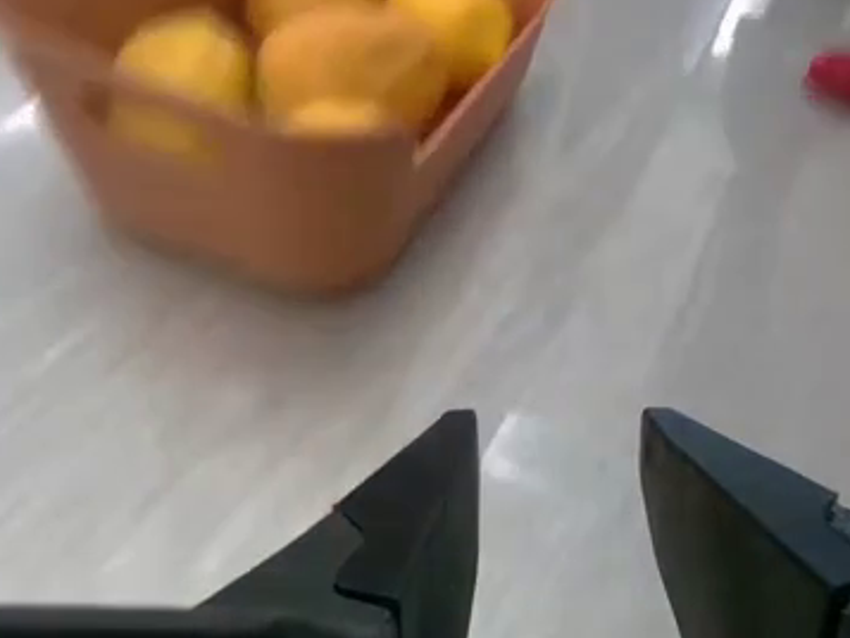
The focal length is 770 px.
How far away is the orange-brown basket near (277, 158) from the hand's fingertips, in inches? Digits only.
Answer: 5.4
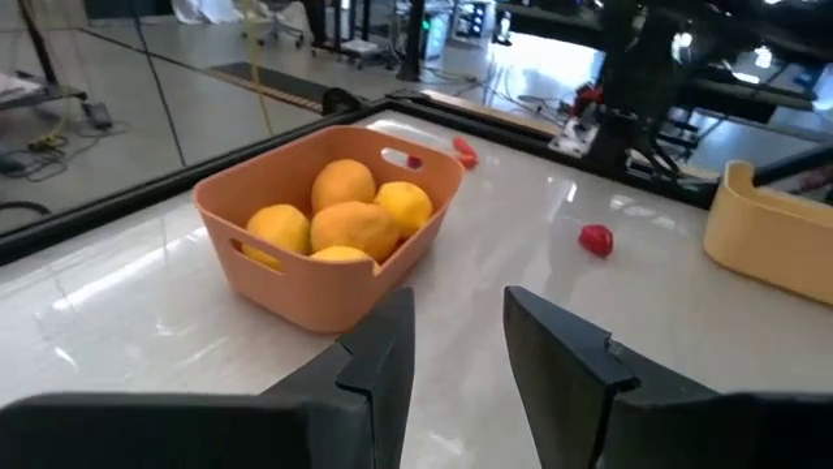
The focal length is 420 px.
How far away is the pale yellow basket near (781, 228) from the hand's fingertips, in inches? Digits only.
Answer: 16.8
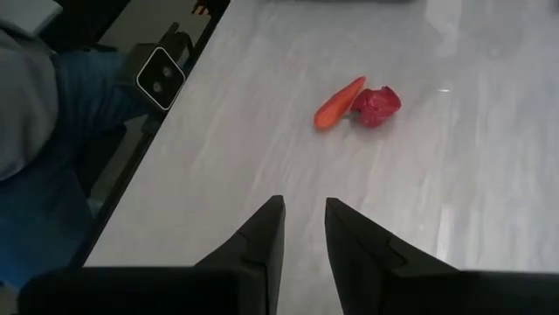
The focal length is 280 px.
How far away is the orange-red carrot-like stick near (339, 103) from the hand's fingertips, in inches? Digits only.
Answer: 5.0
